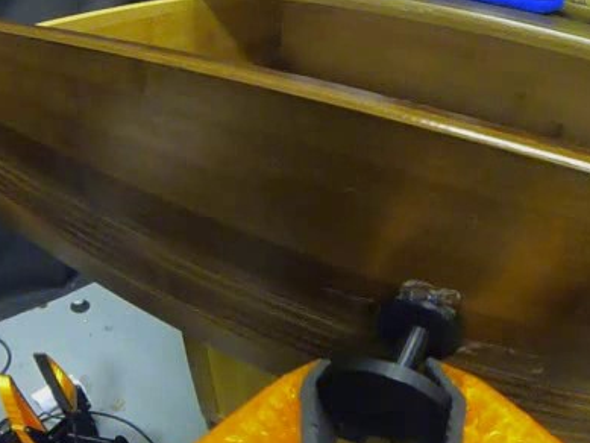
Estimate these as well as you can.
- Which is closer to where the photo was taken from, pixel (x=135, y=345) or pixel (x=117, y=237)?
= pixel (x=117, y=237)
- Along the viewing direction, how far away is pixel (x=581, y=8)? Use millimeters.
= 407
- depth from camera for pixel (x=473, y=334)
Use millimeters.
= 148
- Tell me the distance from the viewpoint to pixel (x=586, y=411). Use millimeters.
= 145
